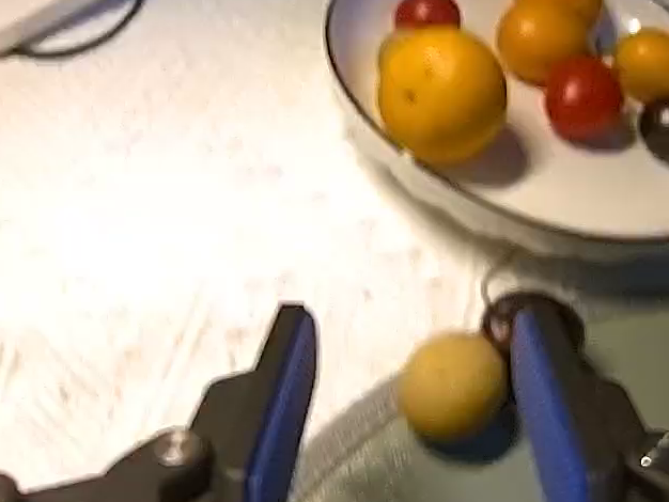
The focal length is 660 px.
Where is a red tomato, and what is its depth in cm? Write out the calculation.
Position in the image: (584, 93)
Endpoints: (573, 58), (593, 138)
Apparent span = sqrt((593 - 573)^2 + (138 - 58)^2) = 82 px
Real span ≈ 3.0 cm
Depth = focal length * real span / apparent span = 660 * 3.0 / 82 = 24.1 cm
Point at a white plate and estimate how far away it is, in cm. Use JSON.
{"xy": [542, 193], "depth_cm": 22.3}
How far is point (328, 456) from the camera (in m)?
0.148
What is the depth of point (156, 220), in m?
0.188
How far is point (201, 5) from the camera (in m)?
0.272
